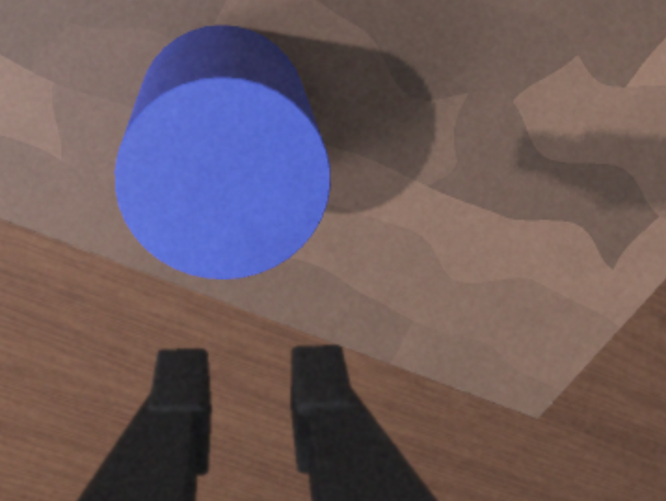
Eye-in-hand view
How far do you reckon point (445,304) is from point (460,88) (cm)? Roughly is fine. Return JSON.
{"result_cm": 9}

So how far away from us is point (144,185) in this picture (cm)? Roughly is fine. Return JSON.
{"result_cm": 18}

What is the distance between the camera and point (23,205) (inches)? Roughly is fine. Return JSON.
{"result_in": 10}

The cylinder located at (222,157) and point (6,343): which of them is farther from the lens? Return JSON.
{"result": "point (6,343)"}

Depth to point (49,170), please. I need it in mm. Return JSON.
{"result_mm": 245}

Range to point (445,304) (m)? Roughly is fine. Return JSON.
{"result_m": 0.30}

